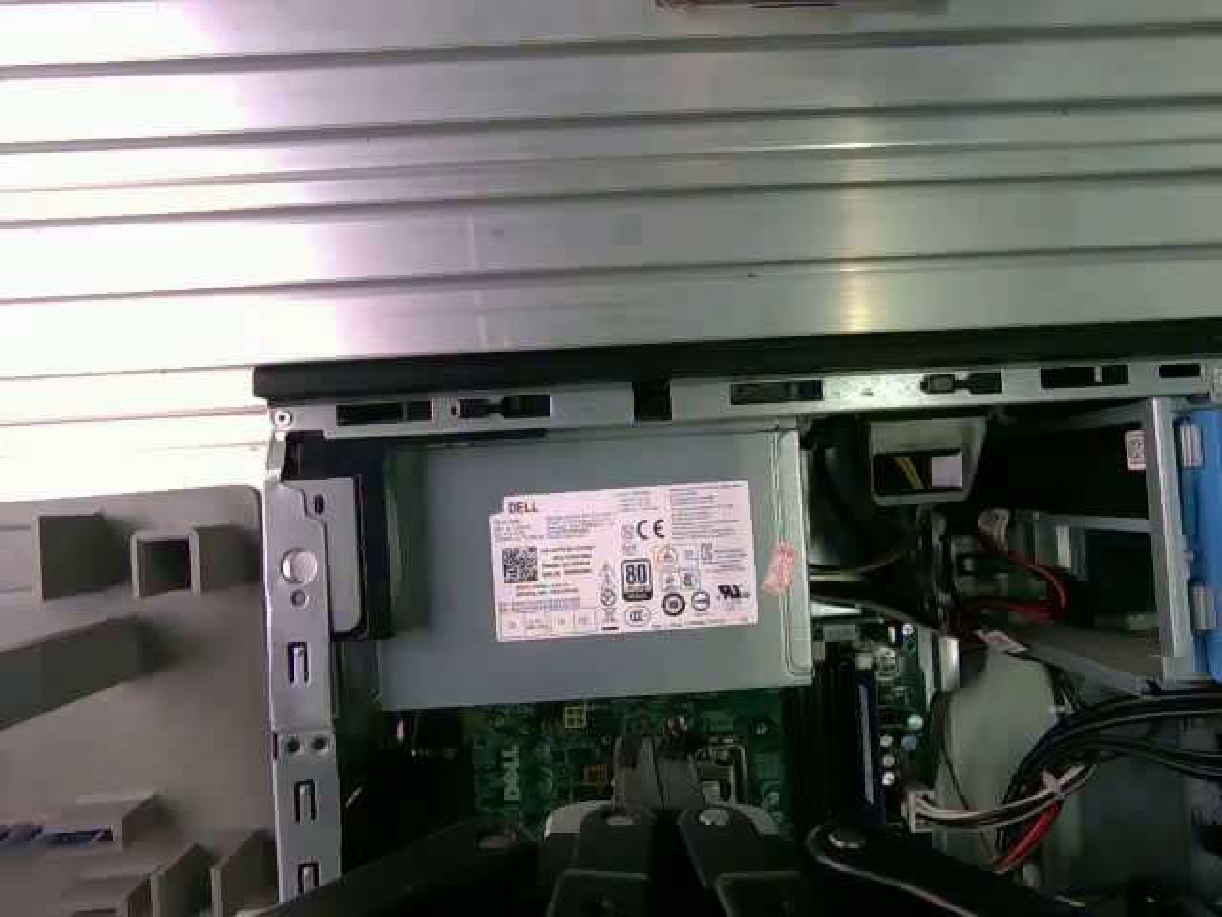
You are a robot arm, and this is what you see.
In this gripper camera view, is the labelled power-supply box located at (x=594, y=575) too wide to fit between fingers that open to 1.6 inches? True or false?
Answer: true
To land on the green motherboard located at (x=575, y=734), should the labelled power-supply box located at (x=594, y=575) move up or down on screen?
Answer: down
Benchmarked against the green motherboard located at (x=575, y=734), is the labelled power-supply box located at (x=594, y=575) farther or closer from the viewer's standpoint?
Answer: closer
